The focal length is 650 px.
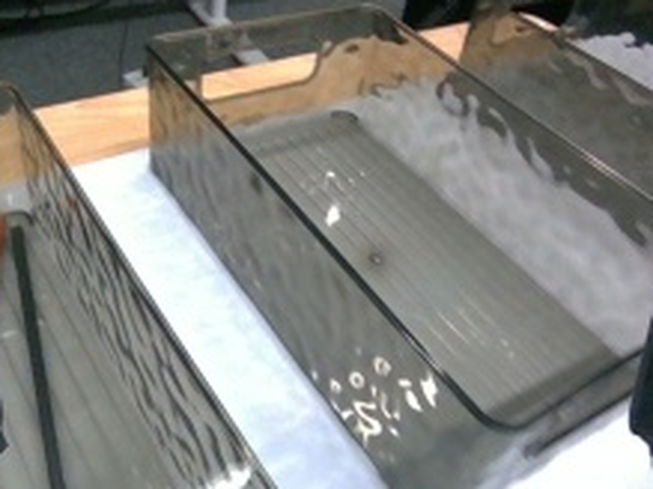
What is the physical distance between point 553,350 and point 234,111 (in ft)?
0.741

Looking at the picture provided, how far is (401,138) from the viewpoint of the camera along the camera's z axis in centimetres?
42.0

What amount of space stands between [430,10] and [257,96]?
4.267 ft

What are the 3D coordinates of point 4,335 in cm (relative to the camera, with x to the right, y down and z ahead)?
(-14.2, 4.0, 27.0)

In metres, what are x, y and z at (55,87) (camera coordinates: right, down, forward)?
(-0.649, -0.375, 1.506)

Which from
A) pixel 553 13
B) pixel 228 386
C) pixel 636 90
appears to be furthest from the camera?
pixel 553 13

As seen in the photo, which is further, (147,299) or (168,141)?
(168,141)

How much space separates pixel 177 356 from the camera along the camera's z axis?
19.4cm

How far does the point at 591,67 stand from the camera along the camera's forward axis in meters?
0.403

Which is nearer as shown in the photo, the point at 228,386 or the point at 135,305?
the point at 135,305

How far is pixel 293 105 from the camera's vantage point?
423 millimetres

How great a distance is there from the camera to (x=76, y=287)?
0.288 m

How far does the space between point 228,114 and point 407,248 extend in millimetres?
137

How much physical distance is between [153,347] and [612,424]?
211mm

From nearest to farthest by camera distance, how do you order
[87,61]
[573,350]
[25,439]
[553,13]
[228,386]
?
[25,439], [228,386], [573,350], [553,13], [87,61]

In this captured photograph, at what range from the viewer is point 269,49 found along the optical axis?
0.383 meters

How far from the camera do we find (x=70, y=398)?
0.254 meters

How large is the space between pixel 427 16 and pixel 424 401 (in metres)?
1.517

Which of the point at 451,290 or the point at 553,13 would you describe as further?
the point at 553,13

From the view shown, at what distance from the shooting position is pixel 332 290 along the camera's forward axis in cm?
24.8

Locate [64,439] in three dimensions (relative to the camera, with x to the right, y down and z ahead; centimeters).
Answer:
(-10.3, 7.7, 24.1)

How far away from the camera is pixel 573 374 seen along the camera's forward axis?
321 mm

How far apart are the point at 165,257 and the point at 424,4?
1.413 metres
